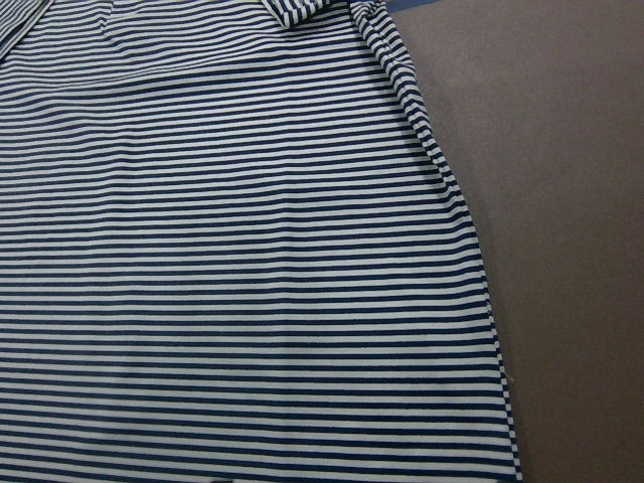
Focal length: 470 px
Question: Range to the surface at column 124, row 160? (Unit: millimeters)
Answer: about 334 mm

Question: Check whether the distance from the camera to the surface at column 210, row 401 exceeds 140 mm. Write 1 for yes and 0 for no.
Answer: 1

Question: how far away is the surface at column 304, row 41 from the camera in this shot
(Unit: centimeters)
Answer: about 33.6 cm

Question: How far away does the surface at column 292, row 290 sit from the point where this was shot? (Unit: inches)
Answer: about 10.9 in

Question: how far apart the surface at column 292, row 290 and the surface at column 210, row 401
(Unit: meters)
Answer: about 0.079 m

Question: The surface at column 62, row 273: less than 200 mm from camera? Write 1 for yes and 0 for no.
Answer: 0

